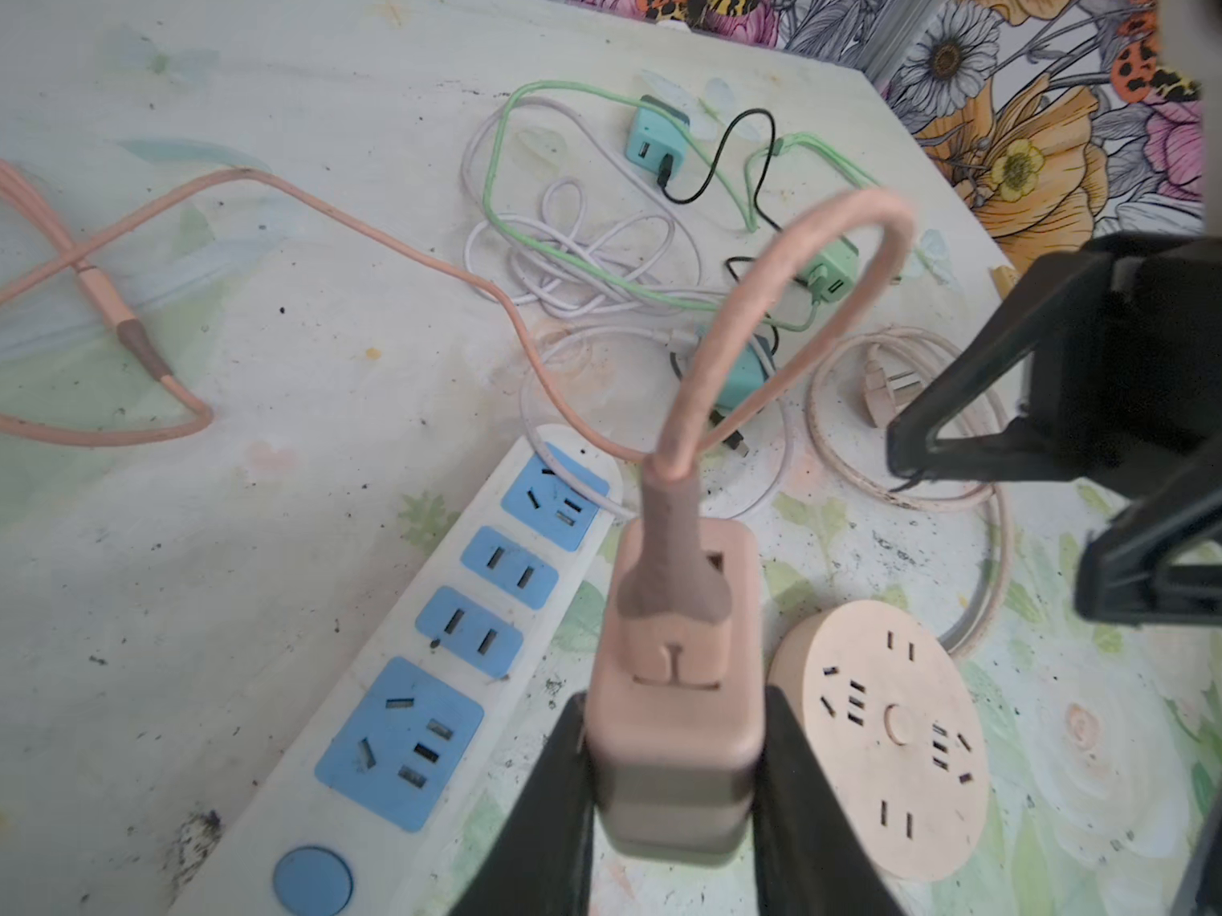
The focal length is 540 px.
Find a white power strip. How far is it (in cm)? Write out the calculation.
Location: (359, 807)
Endpoints: (344, 674), (482, 777)
Apparent span = √((482 − 344)² + (777 − 674)²) = 172 px
True span ≈ 5.1 cm
Depth = focal length × true span / apparent span = 540 × 5.1 / 172 = 16.0 cm
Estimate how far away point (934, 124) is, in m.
0.729
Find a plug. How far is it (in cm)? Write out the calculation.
Location: (653, 148)
Endpoints: (645, 168), (672, 106)
Apparent span = √((672 − 645)² + (168 − 106)²) = 68 px
True span ≈ 4.8 cm
Depth = focal length × true span / apparent span = 540 × 4.8 / 68 = 38.1 cm
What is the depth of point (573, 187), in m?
0.359
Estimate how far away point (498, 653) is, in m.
0.184
